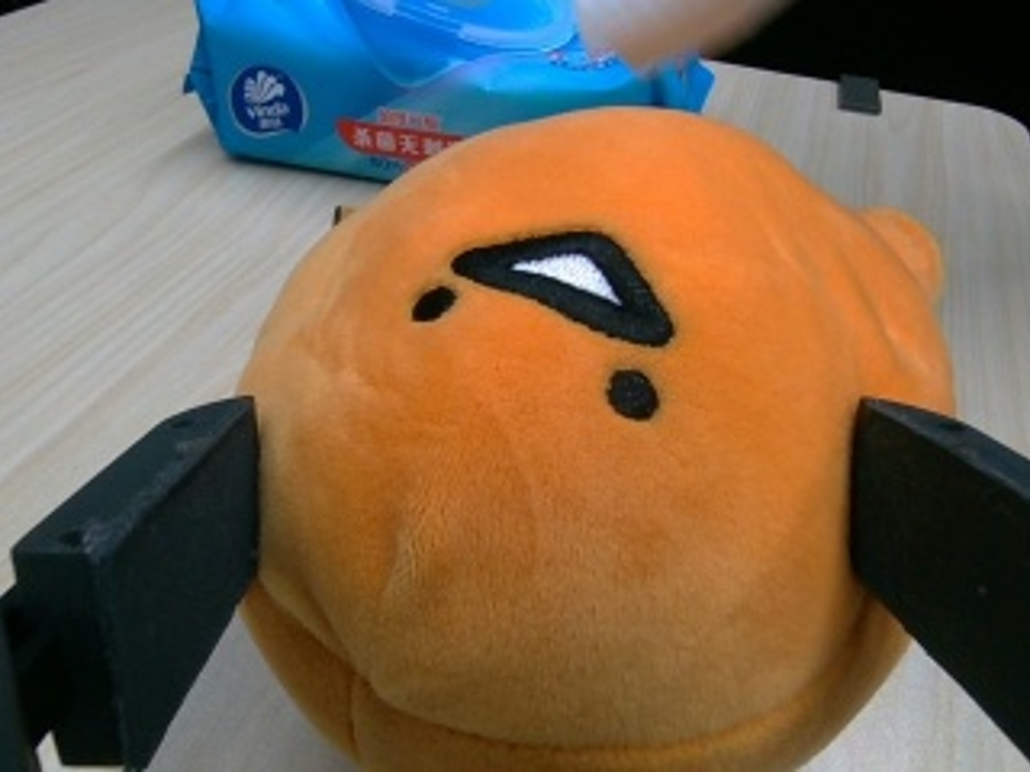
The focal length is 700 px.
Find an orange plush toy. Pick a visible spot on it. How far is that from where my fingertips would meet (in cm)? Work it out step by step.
Where the fingertips would meet: pixel (549, 432), depth: about 11.4 cm
Orange plush toy: pixel (580, 339), depth: about 7.9 cm
Forward = object depth - fingertip depth = 7.9 - 11.4 = -3.5 cm
Right of the fingertips: about 0.1 cm
Down from the fingertips: about -1.3 cm
Distance = sqrt(forward^2 + right^2 + down^2) = sqrt((-3.5)^2 + 0.1^2 + (-1.3)^2) = 3.7 cm
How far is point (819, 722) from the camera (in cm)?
8.2
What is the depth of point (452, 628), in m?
0.072
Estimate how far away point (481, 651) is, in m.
0.072
